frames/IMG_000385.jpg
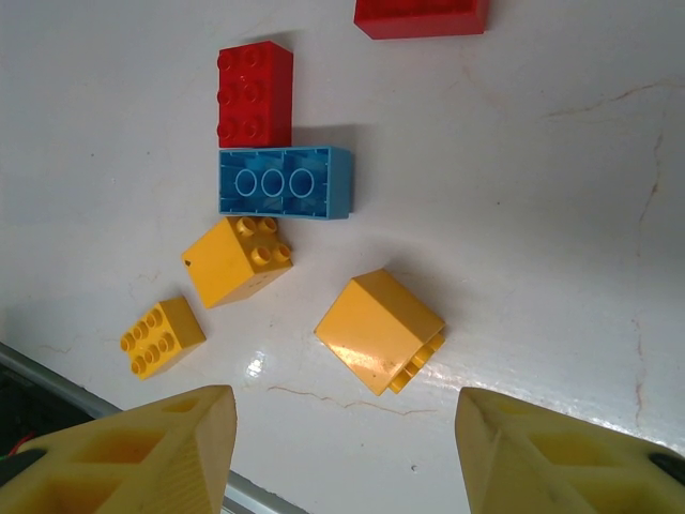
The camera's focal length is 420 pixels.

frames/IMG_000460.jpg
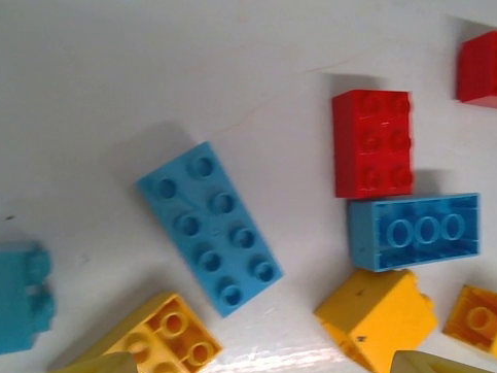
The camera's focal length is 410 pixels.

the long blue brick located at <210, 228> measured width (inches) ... 1.2
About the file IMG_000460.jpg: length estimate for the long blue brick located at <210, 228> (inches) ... 2.5
